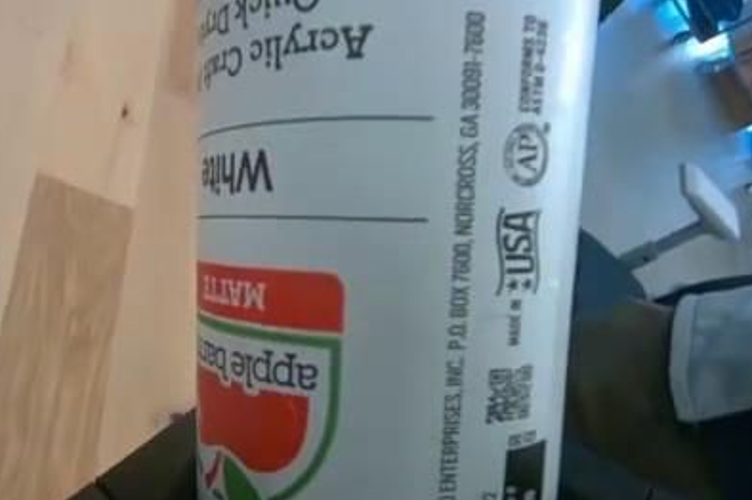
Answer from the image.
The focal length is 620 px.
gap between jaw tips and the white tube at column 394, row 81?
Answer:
2.6 in
